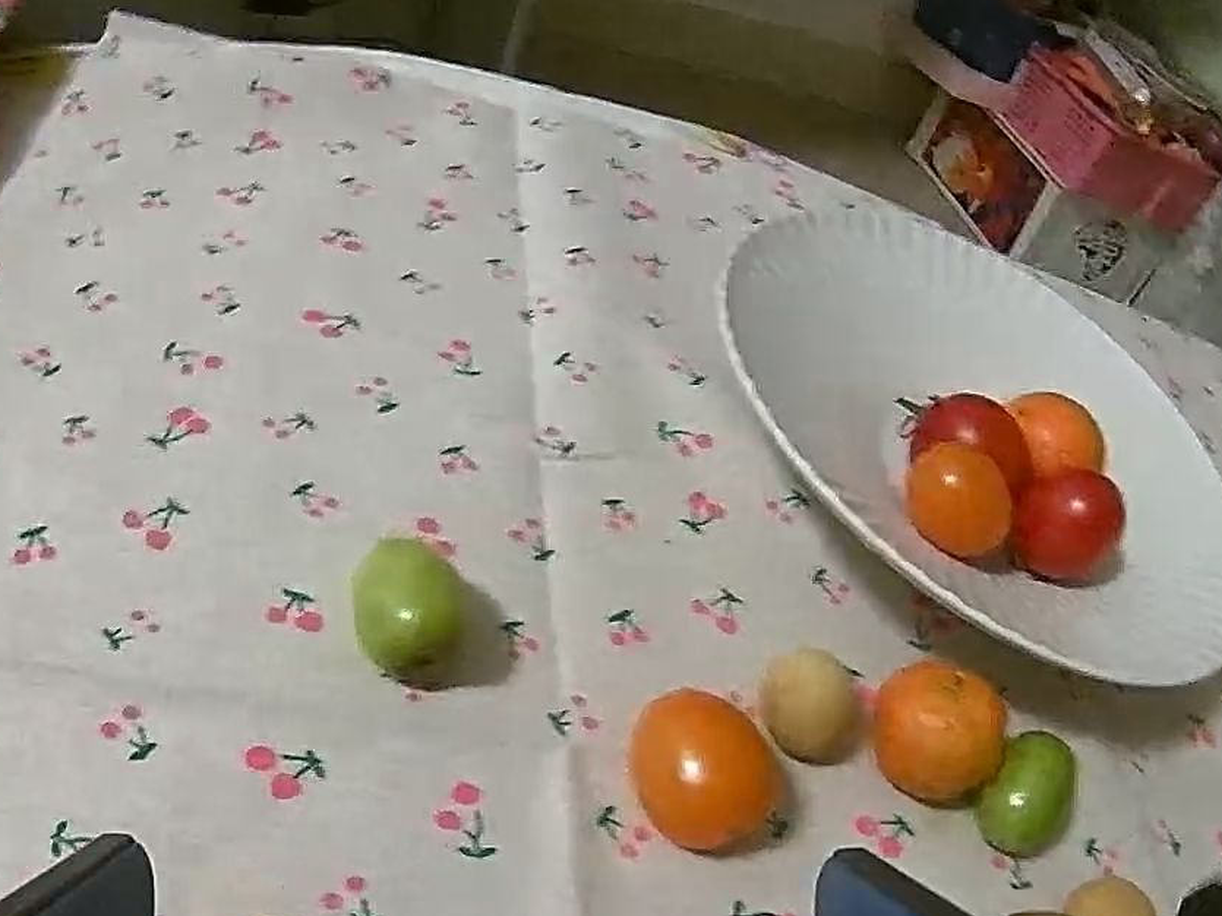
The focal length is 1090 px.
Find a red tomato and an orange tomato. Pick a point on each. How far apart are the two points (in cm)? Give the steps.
Red tomato: at (1067, 517), depth ≈ 29.7 cm
Orange tomato: at (709, 780), depth ≈ 23.4 cm
Difference across the image ≈ 14.3 cm
Depth difference = 29.7 − 23.4 = 6.3 cm
Distance = √(difference across the image² + depth difference²) = √(14.3² + 6.3²) = 15.6 cm
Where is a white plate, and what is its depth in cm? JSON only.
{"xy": [855, 312], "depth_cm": 36.3}
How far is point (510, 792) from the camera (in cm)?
24.6
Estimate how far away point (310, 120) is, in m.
0.395
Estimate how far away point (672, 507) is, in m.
0.314
